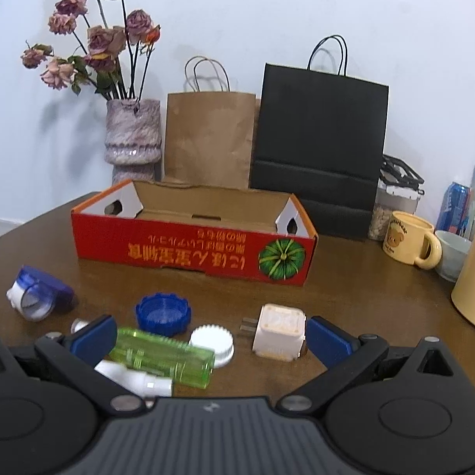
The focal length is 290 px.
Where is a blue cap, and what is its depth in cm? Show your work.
Location: (163, 313)
Edge pixels: (135, 314), (191, 315)
Span in pixels = √((191 - 135)² + (315 - 314)²) = 56 px
Actual span ≈ 5.3 cm
Depth = focal length · actual span / span in pixels = 290 · 5.3 / 56 = 27.4 cm
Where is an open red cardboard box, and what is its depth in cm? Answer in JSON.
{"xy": [192, 252], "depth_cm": 36.5}
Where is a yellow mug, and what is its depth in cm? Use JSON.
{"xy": [411, 239], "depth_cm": 44.0}
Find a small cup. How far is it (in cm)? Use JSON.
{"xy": [454, 249], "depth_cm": 37.5}
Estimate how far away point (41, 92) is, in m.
0.687
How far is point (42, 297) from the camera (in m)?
0.249
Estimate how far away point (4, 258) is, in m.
0.372
